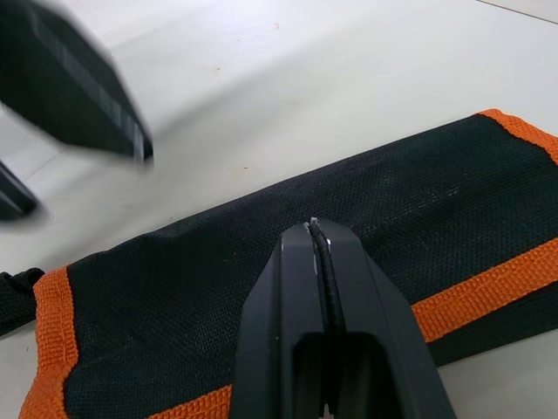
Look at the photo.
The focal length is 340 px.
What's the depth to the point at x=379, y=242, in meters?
Maybe 0.104m.
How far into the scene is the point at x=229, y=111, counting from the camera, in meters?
0.158m or so.
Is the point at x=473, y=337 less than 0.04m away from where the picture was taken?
No
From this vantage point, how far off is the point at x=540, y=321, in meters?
Estimated at 0.086m.
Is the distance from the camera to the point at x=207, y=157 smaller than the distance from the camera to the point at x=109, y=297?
No
